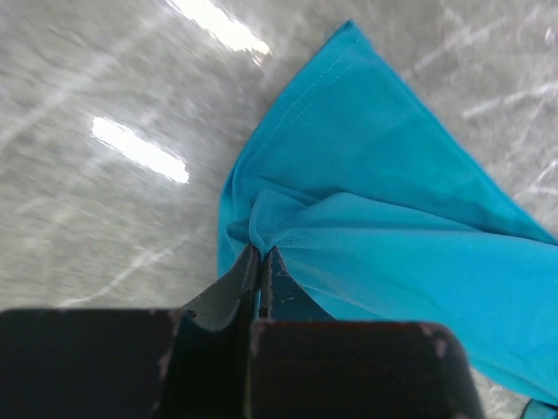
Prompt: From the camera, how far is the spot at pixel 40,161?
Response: 19cm

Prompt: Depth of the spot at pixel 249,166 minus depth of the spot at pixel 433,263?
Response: -5cm

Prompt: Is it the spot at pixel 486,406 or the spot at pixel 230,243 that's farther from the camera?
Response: the spot at pixel 486,406

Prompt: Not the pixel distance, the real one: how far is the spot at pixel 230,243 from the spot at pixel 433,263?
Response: 16cm

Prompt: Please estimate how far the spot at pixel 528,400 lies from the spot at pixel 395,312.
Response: 20cm

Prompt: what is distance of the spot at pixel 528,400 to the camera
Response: 34cm

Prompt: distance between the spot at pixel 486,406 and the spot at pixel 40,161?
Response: 43cm

